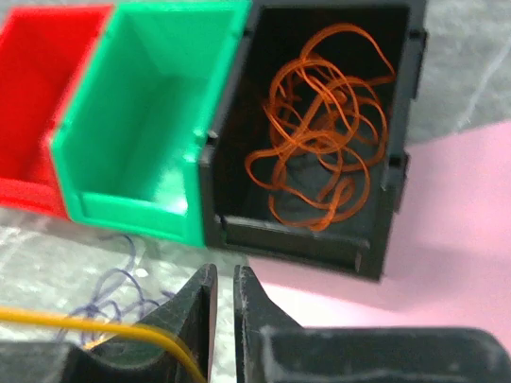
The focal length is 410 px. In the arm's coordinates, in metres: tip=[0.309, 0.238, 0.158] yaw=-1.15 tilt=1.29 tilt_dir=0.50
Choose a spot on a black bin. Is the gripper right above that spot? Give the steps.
Black bin: pixel (347, 248)
Where the gripper would land: (290, 335)
Error right in the picture ≈ 0.043 m
Error up in the picture ≈ 0.044 m
Picture right, in the arm's axes = (cos(yaw), sin(yaw)) = (cos(-1.15), sin(-1.15)) = (0.408, -0.913)
Picture up, in the arm's axes = (-sin(yaw), cos(yaw)) = (0.913, 0.408)
Move = error right · picture right + error up · picture up = 0.043 · (0.408, -0.913) + 0.044 · (0.913, 0.408) = (0.058, -0.021) m
Target = tip + move = (0.309, 0.238) + (0.058, -0.021) = (0.367, 0.217) m
Length of the move = √(0.058² + (-0.021)²) = 0.062 m
Lined up (within 0.02 m)? 0.062 ≥ 0.02, so no
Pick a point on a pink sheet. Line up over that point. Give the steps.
Pink sheet: pixel (497, 269)
Where the gripper would land: (290, 335)
Error right in the picture ≈ 0.136 m
Error up in the picture ≈ 0.037 m
Picture right, in the arm's axes = (cos(yaw), sin(yaw)) = (cos(-1.15), sin(-1.15)) = (0.408, -0.913)
Picture up, in the arm's axes = (-sin(yaw), cos(yaw)) = (0.913, 0.408)
Move = error right · picture right + error up · picture up = 0.136 · (0.408, -0.913) + 0.037 · (0.913, 0.408) = (0.089, -0.109) m
Target = tip + move = (0.309, 0.238) + (0.089, -0.109) = (0.398, 0.129) m
Length of the move = √(0.089² + (-0.109)²) = 0.141 m
Already lined up (within 0.02 m)? 0.141 ≥ 0.02, so no
